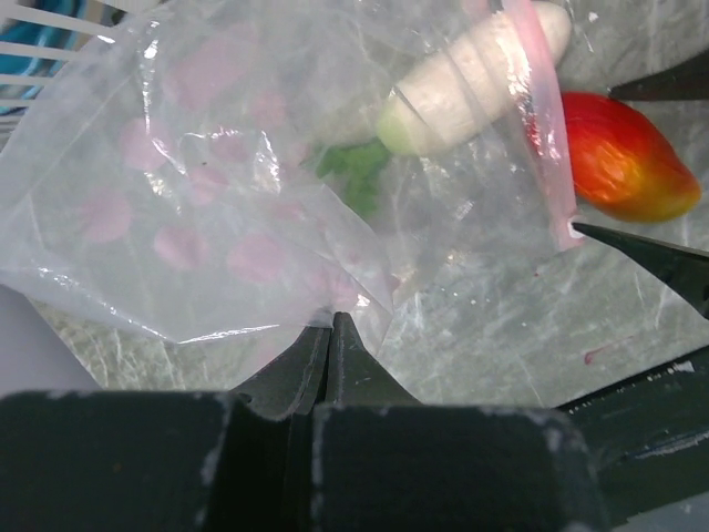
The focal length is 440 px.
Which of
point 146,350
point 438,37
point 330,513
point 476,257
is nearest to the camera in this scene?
point 330,513

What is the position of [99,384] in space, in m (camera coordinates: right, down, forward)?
(-0.251, 0.114, 0.424)

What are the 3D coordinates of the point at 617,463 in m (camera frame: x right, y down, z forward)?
(0.225, 0.166, 0.364)

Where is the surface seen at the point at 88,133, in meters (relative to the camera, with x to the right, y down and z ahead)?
(-0.180, -0.092, 0.291)

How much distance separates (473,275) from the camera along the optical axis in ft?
1.11

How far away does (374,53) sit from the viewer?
0.29m

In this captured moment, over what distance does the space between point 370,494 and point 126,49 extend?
0.34 metres

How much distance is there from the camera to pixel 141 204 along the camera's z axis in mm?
298

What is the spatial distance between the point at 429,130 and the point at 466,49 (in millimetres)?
50

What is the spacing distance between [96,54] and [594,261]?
373 mm

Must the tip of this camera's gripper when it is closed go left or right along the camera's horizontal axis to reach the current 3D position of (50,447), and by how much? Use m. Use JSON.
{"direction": "left", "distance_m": 0.016}

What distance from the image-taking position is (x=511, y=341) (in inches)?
13.80

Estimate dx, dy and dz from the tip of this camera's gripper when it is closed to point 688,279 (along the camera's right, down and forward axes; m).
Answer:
(0.160, -0.013, 0.048)

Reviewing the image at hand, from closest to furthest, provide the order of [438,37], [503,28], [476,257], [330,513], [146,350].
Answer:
[330,513] < [503,28] < [438,37] < [476,257] < [146,350]

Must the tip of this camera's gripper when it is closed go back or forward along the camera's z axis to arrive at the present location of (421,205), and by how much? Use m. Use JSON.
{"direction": "forward", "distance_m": 0.143}

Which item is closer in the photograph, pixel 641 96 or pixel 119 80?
pixel 641 96

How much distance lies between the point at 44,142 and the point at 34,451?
33.4cm

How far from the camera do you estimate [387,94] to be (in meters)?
0.27

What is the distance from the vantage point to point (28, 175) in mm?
297

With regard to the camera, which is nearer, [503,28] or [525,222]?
[503,28]

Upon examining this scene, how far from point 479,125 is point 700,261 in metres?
0.14

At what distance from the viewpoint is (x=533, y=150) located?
25.7 cm

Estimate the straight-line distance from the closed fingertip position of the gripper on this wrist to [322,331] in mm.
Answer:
28

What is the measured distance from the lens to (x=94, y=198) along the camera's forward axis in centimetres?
29.9

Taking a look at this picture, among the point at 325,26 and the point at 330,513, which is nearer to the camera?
the point at 330,513

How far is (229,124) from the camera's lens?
0.30 metres

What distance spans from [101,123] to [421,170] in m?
0.22
